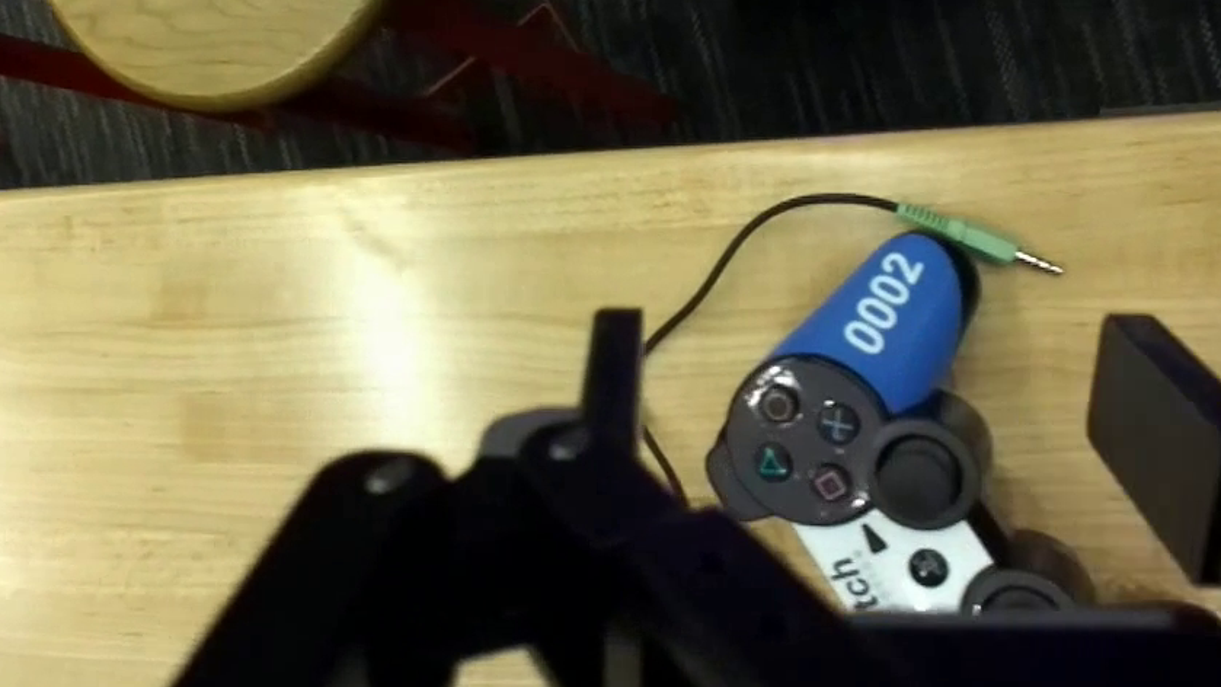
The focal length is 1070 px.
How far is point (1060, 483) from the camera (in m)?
0.32
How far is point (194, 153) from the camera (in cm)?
151.3
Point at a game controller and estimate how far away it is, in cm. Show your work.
Position in the image: (852, 449)
Edge pixels: (718, 497), (983, 420)
Apparent size = sqrt((983 - 718)^2 + (497 - 420)^2) = 276 px
True size: about 7.7 cm
Distance = focal length * true size / apparent size = 1070 * 7.7 / 276 = 29.9 cm
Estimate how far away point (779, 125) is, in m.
1.32
